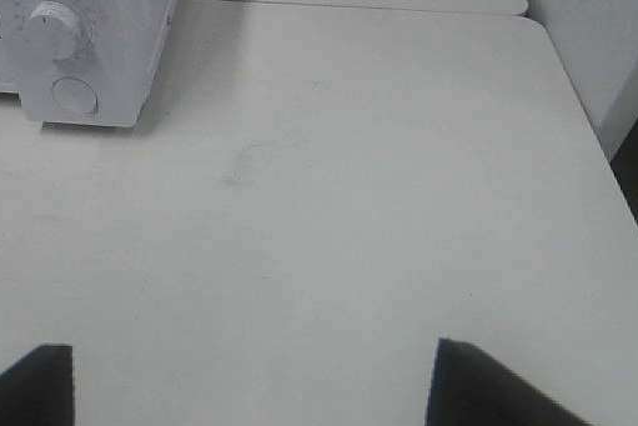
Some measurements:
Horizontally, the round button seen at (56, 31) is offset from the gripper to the left.
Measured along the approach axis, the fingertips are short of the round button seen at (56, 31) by 361 mm.
